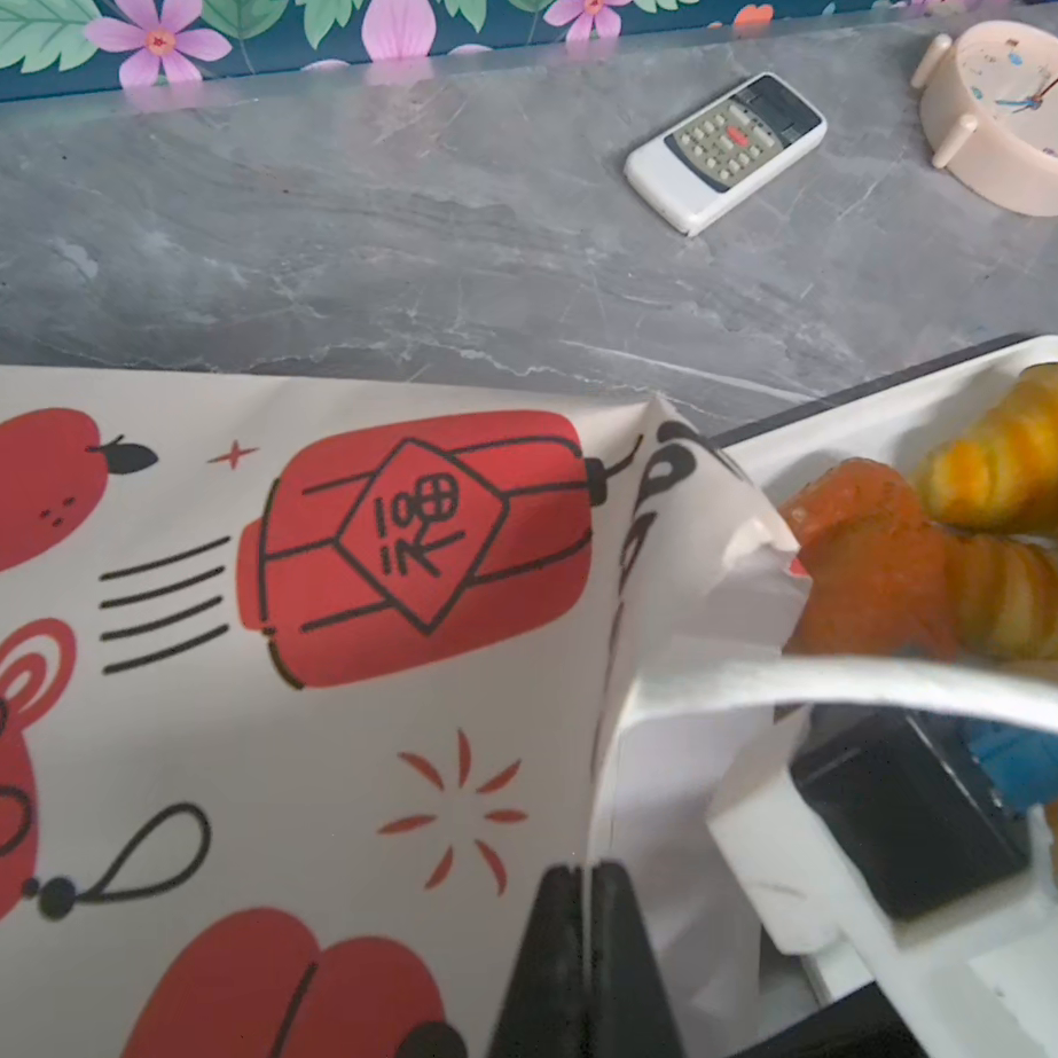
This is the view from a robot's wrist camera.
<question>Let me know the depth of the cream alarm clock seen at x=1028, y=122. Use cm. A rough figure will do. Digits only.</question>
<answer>47</answer>
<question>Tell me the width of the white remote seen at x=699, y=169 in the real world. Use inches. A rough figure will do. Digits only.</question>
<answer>2</answer>
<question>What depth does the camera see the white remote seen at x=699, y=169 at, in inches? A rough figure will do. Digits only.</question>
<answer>16</answer>
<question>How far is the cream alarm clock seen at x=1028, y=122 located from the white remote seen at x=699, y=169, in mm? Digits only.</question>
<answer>225</answer>
